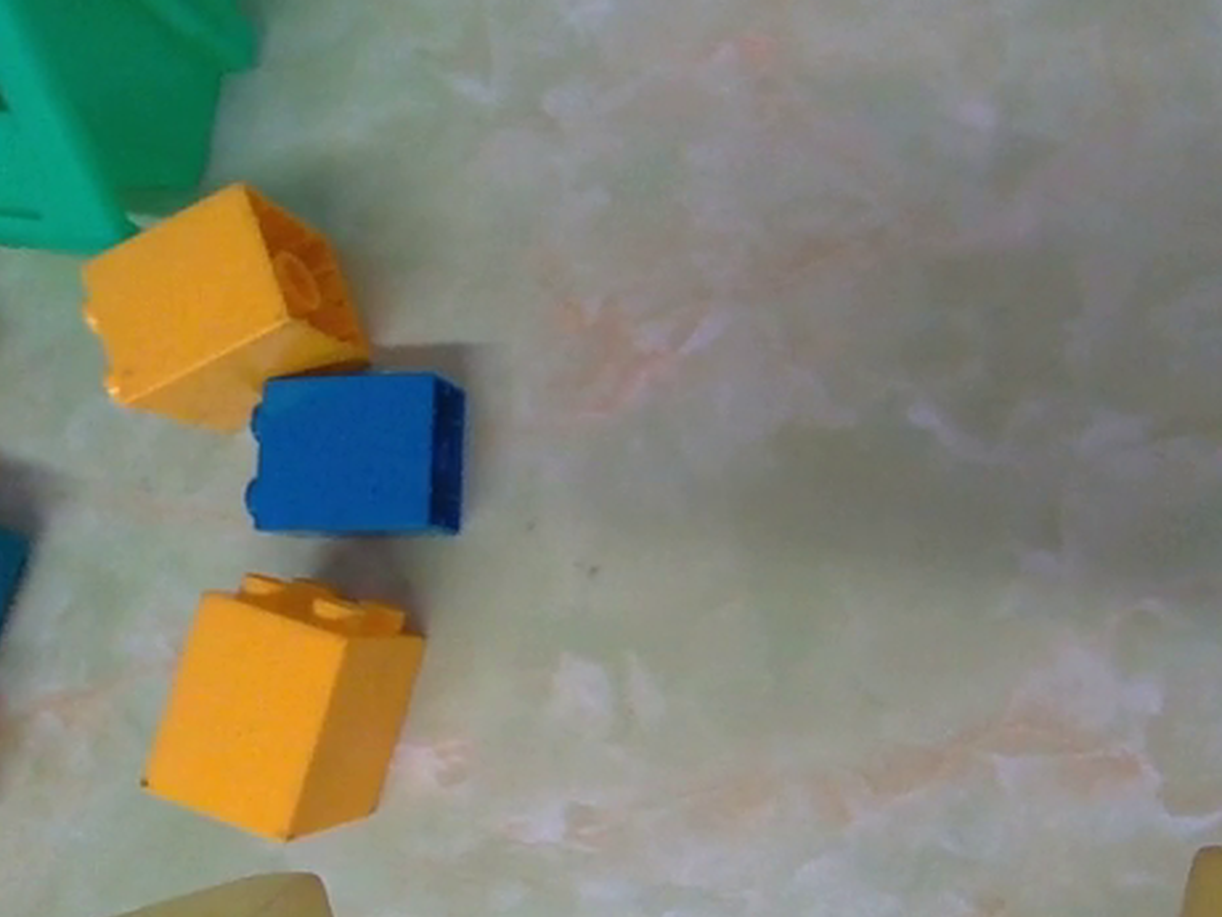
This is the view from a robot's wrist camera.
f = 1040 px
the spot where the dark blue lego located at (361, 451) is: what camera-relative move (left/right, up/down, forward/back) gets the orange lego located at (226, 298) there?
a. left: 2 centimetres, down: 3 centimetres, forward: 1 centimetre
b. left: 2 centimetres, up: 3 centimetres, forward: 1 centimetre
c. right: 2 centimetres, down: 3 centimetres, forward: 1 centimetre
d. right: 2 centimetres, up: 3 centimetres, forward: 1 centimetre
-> c
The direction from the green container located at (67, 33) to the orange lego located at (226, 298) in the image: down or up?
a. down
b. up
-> a
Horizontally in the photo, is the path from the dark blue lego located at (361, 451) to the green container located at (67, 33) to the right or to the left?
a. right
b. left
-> b
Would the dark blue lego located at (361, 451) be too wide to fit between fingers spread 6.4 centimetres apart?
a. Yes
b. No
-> b
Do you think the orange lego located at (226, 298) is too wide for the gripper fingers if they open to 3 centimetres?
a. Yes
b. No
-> a
